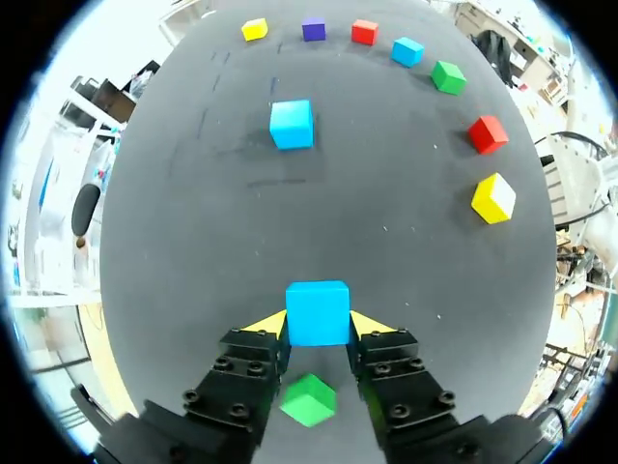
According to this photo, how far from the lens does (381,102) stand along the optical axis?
164 mm

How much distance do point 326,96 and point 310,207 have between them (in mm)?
119

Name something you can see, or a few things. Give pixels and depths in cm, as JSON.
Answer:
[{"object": "green cube", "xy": [309, 399], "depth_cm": 11.1}, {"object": "blue cube", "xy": [317, 309], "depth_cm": 9.2}]

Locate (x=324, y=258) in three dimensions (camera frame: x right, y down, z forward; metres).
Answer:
(0.005, 0.016, 0.151)

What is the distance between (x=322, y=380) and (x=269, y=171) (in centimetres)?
18.2

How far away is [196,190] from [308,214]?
0.11m

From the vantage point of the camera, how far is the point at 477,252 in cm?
14.0

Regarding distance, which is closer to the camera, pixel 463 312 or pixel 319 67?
pixel 463 312

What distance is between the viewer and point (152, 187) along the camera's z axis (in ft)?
0.57

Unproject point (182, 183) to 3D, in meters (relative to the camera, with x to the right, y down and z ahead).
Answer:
(-0.138, -0.054, 0.169)

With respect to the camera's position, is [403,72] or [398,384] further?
[403,72]

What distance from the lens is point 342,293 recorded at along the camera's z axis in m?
0.09

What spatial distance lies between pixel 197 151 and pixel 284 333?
0.636ft

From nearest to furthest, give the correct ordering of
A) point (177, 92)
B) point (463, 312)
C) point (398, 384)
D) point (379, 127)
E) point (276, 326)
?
point (398, 384)
point (276, 326)
point (463, 312)
point (379, 127)
point (177, 92)

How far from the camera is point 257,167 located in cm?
16.4

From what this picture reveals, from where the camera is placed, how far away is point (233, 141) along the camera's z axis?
0.17m

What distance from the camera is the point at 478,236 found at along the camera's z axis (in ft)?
0.47

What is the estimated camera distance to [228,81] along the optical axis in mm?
183
